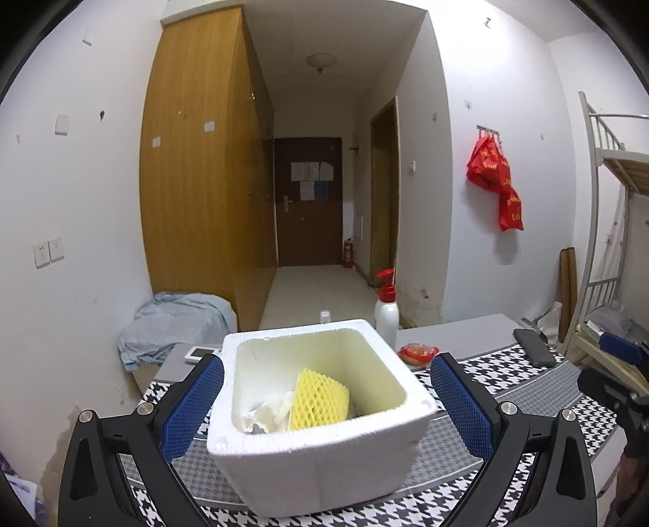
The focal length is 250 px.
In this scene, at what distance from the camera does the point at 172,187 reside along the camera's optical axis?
3.810 ft

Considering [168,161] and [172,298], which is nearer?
[168,161]

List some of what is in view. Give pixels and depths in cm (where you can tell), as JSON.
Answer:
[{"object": "yellow foam net", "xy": [320, 399]}, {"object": "white foam box", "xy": [320, 450], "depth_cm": 14.4}]

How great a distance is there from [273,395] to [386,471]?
0.552ft

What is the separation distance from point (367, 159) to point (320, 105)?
4.755ft

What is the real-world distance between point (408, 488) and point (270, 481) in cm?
18.8

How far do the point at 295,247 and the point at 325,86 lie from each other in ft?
8.085

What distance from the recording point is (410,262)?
1909mm

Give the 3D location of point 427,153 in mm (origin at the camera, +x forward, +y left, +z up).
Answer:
(1435, -687, 872)

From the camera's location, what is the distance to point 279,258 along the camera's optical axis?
3.931 meters

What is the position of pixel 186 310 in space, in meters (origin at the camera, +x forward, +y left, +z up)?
(1.206, 0.762, -0.153)

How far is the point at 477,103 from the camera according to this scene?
1.050 metres

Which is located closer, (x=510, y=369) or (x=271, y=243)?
(x=510, y=369)

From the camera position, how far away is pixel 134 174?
1.038 metres

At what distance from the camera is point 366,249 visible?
314.4 centimetres

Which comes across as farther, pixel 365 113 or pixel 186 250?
pixel 365 113

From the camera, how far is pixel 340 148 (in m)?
3.473

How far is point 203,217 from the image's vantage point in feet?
4.085
